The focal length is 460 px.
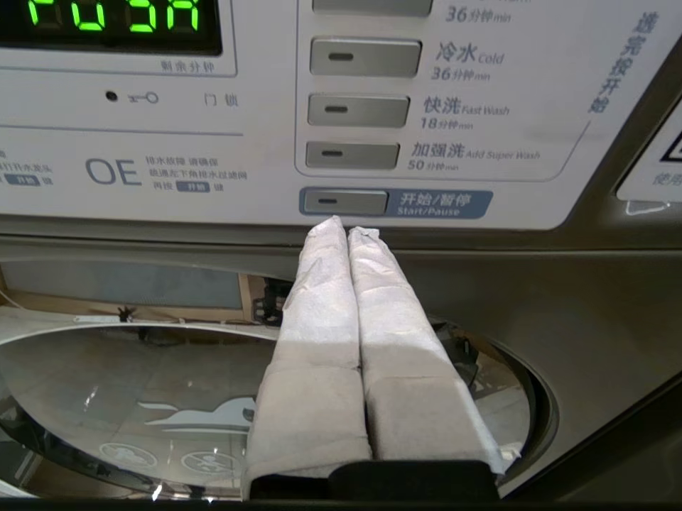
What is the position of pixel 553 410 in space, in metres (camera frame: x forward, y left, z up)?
(0.314, -0.138, -0.102)

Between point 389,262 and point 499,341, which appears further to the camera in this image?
point 499,341

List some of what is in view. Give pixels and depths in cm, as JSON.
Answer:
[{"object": "start button", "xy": [344, 203], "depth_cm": 16.7}]

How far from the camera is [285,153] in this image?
0.492 feet

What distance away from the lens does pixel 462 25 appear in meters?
0.124

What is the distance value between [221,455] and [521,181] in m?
0.359

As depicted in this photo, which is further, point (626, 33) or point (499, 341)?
point (499, 341)

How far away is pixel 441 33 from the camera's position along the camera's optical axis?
125 millimetres

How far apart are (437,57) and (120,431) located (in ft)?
1.287

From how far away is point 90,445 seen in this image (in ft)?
1.335

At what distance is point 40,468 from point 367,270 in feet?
1.592

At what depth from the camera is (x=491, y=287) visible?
204 millimetres

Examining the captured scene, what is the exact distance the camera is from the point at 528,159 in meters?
0.160

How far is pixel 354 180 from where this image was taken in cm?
16.0

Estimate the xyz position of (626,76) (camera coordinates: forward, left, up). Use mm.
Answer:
(140, -81, 51)

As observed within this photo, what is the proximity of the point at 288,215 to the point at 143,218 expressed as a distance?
54 mm

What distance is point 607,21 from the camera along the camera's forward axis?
0.423 ft

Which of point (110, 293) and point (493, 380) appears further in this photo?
point (493, 380)
